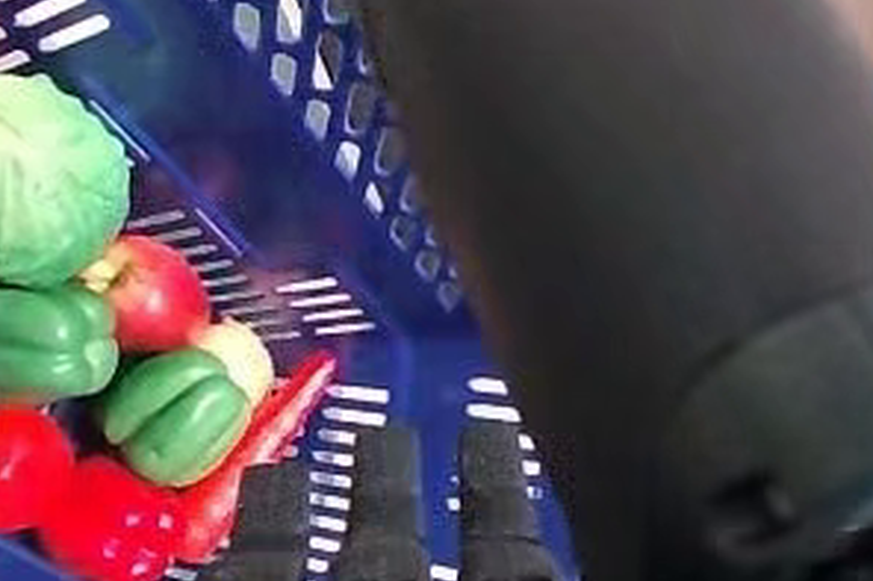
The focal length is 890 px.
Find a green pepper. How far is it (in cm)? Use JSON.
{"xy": [25, 343], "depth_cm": 45.7}
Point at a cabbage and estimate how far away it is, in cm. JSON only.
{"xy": [19, 181], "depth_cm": 41.2}
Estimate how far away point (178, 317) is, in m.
0.531
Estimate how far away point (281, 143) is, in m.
0.462
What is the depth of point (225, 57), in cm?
42.3
